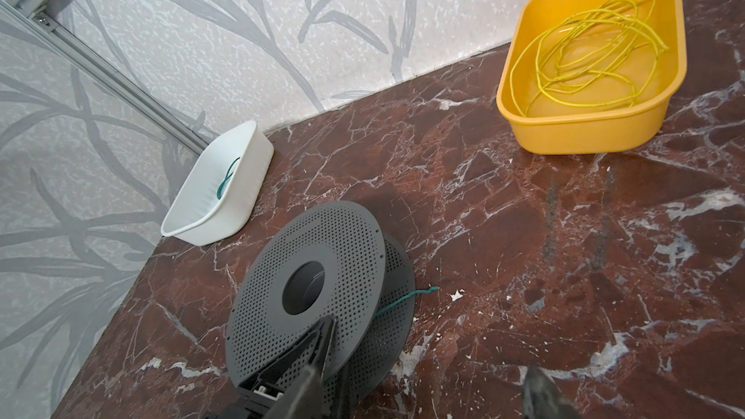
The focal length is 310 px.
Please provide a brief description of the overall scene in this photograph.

A dark grey spool with perforated sides rests on a reddish-brown, marble-patterned surface, with dark gripper parts visible at the lower edge. A white container and a yellow-orange container holding loosely coiled yellow strands are placed farther back. The wall behind them is pale with a grey plant-like pattern.

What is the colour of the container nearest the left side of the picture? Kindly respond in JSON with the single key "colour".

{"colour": "white"}

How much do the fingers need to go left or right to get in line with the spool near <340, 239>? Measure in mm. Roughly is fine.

80 millimetres to the left

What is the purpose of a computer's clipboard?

A clipboard temporarily stores copied or cut data so that it may be pasted elsewhere.

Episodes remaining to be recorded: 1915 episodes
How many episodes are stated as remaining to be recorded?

There are 1915 episodes remaining to be recorded.

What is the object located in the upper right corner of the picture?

A plastic container holding yellow strands

